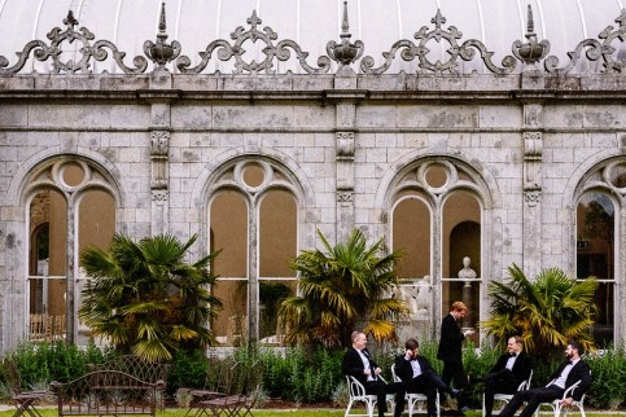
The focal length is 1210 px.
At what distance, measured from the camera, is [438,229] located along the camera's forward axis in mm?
20531

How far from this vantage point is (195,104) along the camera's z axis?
20.3 meters

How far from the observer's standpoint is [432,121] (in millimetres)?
20303

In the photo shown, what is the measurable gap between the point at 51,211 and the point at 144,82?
2781 mm

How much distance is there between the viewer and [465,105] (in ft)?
66.6

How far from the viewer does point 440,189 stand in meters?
20.5

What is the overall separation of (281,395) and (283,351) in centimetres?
139

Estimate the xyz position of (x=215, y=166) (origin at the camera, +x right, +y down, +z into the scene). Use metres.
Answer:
(-1.64, -0.71, 20.31)

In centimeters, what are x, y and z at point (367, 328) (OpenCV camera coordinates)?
(85, 187, 1884)

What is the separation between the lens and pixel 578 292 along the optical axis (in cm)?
1872

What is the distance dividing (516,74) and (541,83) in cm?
43

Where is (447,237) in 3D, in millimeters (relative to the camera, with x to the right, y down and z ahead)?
(2302, 498, 20625)

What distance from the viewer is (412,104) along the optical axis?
66.6 ft

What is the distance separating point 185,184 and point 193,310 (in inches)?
94.1

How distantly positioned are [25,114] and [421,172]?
6.76 metres

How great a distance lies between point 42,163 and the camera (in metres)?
20.4

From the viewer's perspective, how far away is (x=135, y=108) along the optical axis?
66.7ft

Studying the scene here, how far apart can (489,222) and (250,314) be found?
431 centimetres
